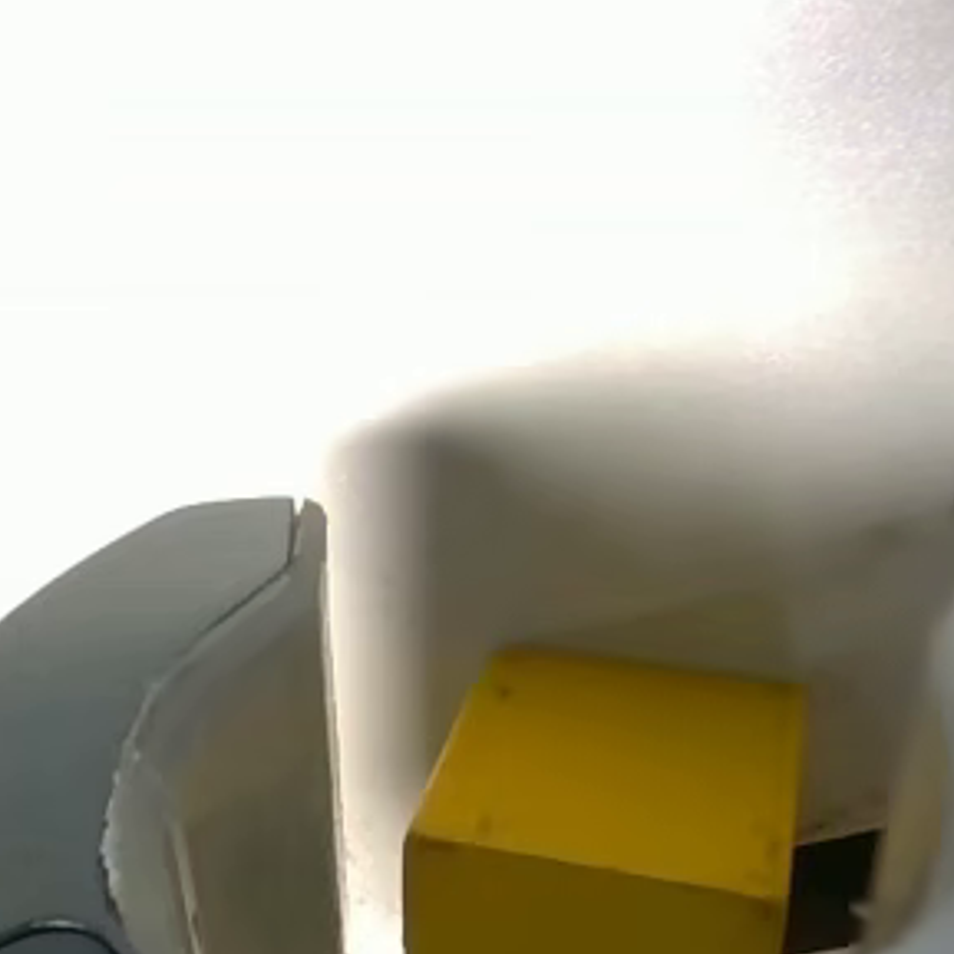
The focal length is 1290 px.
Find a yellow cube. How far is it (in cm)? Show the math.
Pixel: (599, 833)
Opposite edges: (411, 829), (790, 851)
Size in pixels = √((790 - 411)² + (851 - 829)²) = 380 px
True size ≈ 4.0 cm
Depth = focal length × true size / size in pixels = 1290 × 4.0 / 380 = 13.6 cm
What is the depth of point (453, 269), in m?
0.148
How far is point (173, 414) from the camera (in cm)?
17.1
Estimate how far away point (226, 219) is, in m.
0.154
